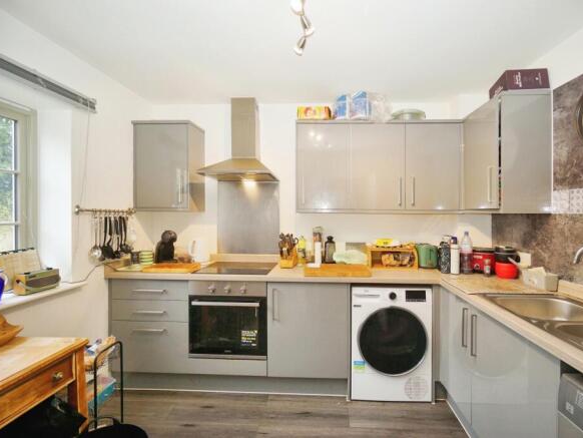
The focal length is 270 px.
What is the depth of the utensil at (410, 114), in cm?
240.6
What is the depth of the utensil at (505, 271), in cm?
200.5
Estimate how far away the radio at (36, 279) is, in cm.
172.9
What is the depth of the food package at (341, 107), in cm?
236.0
